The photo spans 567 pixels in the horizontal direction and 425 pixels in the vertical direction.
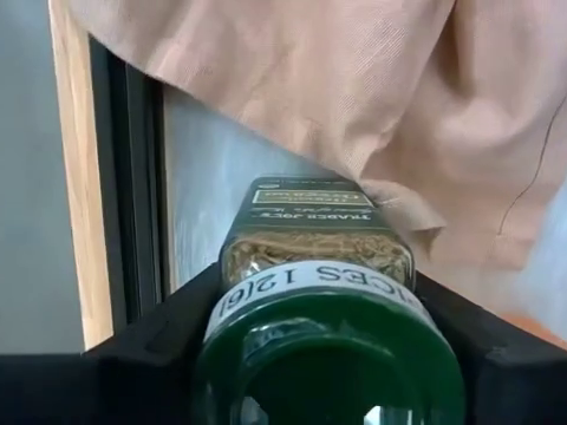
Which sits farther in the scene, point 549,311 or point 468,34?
point 549,311

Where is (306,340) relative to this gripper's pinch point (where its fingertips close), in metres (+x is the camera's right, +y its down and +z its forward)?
(-0.003, -0.001, -0.052)

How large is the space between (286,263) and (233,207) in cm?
9.8

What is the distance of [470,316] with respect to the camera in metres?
0.072

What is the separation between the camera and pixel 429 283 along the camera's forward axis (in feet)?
0.296

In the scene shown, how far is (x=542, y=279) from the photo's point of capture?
169 millimetres

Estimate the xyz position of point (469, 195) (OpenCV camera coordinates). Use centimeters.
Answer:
(7.0, -0.6, 14.6)

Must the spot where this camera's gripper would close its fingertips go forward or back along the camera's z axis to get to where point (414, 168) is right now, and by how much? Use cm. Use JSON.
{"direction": "forward", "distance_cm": 2.8}

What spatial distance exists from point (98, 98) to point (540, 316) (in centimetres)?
20.7

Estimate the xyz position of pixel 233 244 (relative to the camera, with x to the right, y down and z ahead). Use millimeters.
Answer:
(-11, 7, 82)

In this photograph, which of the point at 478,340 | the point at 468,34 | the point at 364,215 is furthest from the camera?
the point at 468,34

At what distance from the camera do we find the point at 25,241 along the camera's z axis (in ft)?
0.587

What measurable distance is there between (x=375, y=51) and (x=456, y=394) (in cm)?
9.1

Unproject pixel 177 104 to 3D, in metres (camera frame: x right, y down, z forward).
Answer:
(-0.043, -0.043, 0.152)

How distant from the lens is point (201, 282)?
8.8 centimetres

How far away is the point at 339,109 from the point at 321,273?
67 millimetres

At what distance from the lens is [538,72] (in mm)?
116

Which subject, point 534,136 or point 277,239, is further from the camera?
point 534,136

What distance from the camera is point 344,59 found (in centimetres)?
11.5

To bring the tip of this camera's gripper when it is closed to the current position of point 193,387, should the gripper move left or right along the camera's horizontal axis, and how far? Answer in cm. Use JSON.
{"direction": "left", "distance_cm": 2.1}

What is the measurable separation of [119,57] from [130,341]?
0.111 meters

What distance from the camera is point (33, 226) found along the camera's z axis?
17.7 centimetres

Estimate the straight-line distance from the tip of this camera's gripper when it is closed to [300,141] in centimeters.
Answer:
5.6

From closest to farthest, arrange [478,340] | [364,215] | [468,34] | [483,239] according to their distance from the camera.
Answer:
[478,340]
[364,215]
[468,34]
[483,239]

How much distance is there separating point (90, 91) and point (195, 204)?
0.194 feet

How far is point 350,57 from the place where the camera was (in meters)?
0.114

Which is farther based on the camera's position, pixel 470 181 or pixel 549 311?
pixel 549 311
